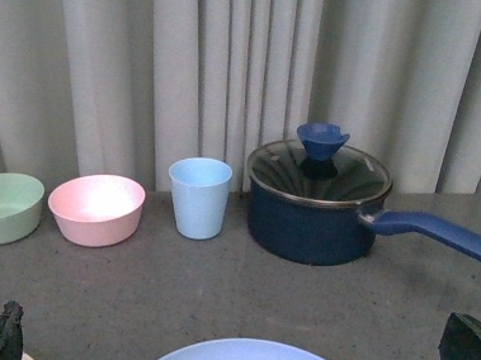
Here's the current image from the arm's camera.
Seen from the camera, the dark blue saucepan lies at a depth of 53.6 cm.
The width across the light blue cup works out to 6.4 cm.
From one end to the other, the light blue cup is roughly 10.3 cm.
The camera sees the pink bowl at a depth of 65.6 cm.
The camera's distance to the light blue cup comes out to 59.4 cm.
